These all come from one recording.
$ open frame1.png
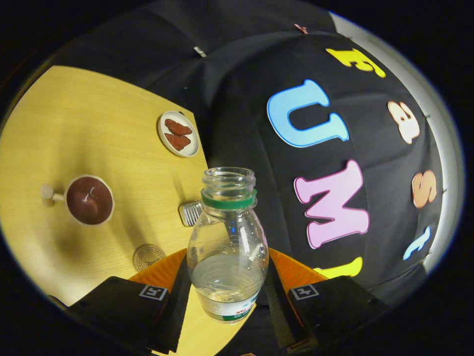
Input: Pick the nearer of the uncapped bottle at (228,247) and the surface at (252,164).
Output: uncapped bottle at (228,247)
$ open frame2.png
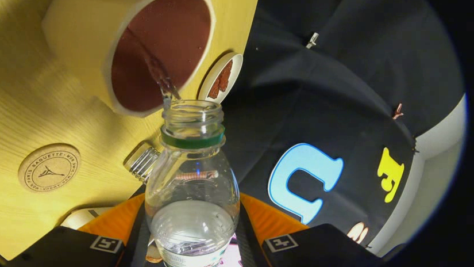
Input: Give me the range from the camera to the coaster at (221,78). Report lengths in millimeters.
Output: 497
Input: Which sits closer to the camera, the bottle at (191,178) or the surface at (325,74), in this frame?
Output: bottle at (191,178)
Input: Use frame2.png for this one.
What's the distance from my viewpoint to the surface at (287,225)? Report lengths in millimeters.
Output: 95
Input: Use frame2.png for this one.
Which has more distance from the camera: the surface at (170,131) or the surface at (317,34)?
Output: surface at (317,34)
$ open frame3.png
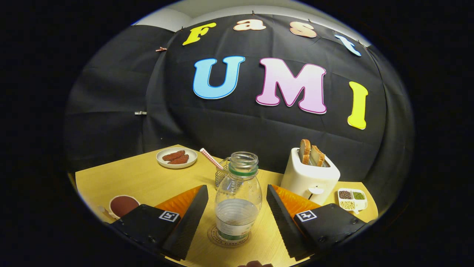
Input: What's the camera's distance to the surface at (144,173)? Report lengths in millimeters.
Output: 349
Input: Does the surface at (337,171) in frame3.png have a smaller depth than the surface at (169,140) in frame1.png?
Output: yes
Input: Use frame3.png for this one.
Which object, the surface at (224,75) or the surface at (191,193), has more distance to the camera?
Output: surface at (224,75)
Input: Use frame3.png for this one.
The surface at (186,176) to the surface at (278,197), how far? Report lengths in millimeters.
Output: 396
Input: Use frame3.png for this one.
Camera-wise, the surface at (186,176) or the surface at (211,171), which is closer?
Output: surface at (186,176)
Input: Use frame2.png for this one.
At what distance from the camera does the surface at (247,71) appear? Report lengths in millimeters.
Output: 831
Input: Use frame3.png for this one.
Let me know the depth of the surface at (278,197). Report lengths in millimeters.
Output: 105
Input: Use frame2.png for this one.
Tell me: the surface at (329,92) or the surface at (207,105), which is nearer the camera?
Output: surface at (207,105)
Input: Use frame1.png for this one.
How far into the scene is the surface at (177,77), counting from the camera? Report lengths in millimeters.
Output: 754
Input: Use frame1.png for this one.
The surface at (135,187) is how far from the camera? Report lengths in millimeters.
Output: 345
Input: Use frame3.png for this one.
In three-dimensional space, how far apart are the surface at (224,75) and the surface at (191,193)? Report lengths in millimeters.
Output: 648
